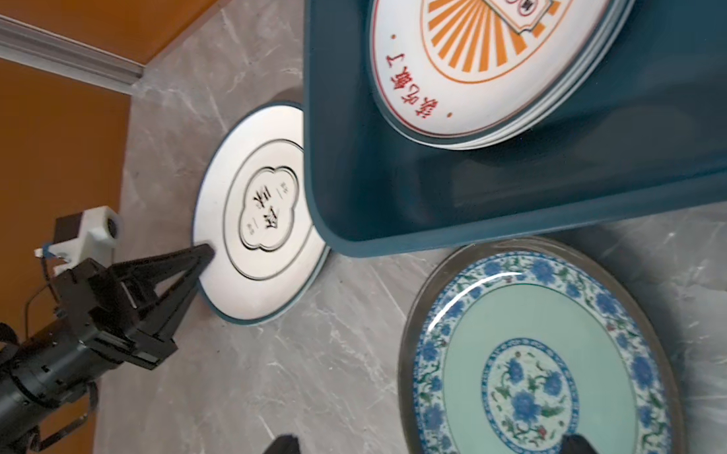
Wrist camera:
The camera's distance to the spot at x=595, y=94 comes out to 20.6 cm.
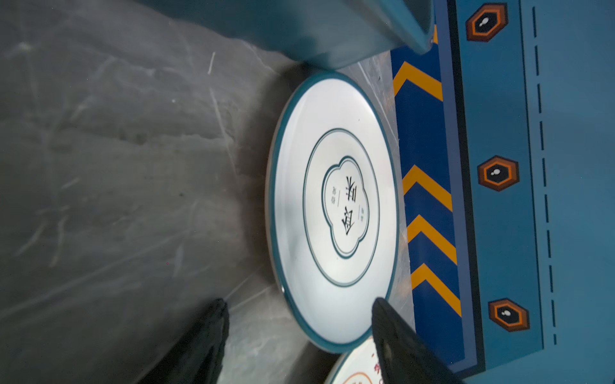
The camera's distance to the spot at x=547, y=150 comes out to 27.7 cm.
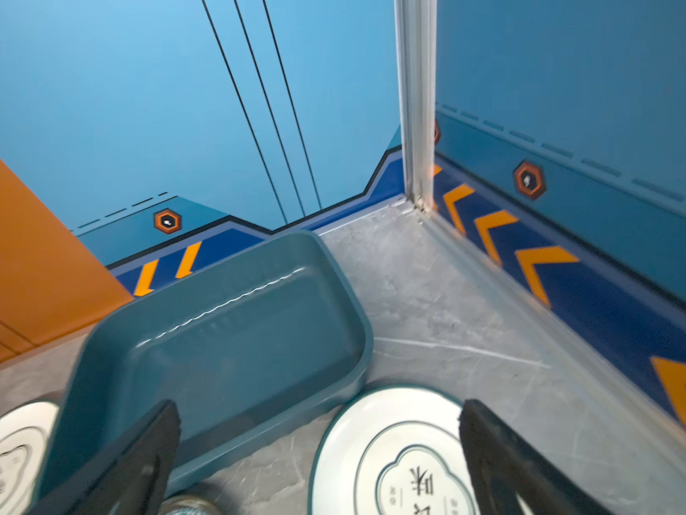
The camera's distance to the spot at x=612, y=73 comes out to 25.5 cm.
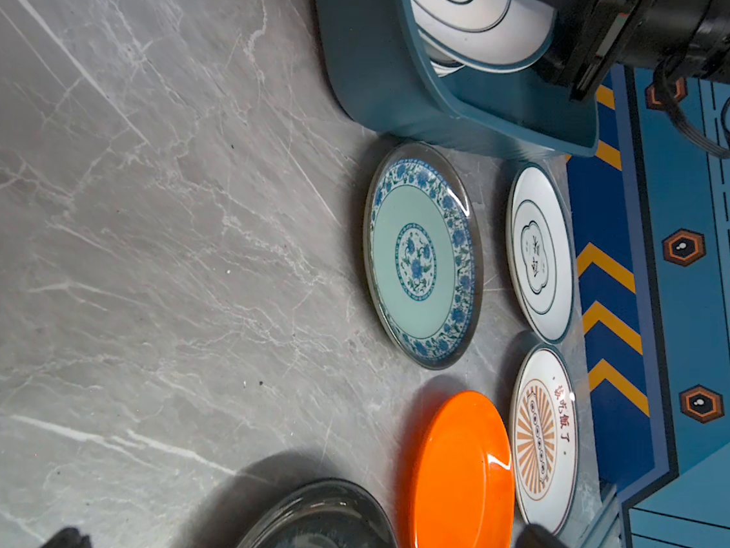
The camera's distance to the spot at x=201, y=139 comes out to 20.4 cm.
